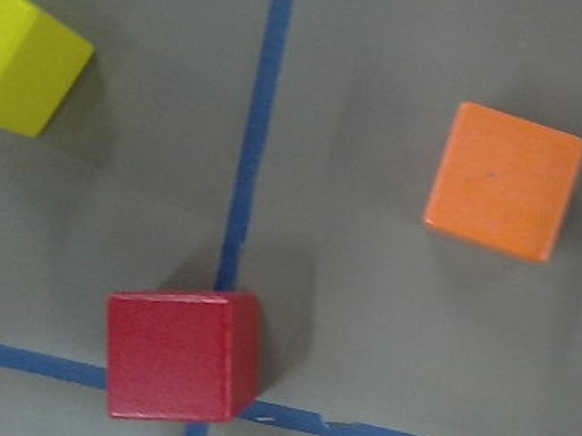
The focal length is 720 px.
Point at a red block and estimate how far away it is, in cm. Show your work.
Location: (180, 348)
Edge pixels: (183, 292), (183, 419)
Apparent size = 419 − 292 = 127 px
Actual size ≈ 4.9 cm
Distance from the camera = focal length × actual size / apparent size = 720 × 4.9 / 127 = 27.8 cm
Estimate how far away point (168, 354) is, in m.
0.28
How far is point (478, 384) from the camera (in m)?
0.33
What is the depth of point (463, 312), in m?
0.32
